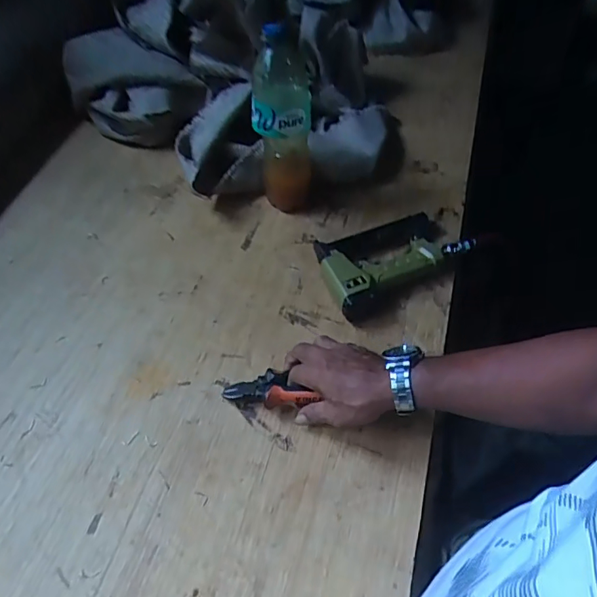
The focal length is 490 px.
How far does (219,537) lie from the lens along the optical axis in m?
0.50

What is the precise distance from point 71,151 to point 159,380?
531 millimetres

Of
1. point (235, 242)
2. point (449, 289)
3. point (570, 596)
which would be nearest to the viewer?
point (570, 596)

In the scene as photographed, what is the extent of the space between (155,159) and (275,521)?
2.148ft

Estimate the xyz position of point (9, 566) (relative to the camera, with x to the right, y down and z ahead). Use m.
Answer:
(-0.287, 0.266, 0.489)

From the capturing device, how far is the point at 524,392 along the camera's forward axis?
1.422 ft

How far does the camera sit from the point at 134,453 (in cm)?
55.6

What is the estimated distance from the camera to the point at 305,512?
517mm

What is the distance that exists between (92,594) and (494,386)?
16.94 inches

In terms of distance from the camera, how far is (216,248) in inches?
29.69

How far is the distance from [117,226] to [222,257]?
18.9 cm

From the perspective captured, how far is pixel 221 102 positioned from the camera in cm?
81.2

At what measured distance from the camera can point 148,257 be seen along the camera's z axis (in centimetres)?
74.9

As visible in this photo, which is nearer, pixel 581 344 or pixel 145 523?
pixel 581 344

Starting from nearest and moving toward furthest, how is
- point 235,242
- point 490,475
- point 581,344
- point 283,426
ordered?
point 581,344 < point 283,426 < point 235,242 < point 490,475

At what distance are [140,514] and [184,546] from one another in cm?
6.0

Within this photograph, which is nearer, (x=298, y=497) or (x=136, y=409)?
(x=298, y=497)

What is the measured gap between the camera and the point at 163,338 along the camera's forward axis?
650 millimetres

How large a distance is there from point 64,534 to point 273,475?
0.22 metres

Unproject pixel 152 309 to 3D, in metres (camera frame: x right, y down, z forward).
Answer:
(-0.203, 0.016, 0.682)

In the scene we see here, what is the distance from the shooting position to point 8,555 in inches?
19.52

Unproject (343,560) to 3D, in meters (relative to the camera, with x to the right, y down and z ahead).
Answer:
(0.044, 0.256, 0.480)

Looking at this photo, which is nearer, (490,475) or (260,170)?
(260,170)
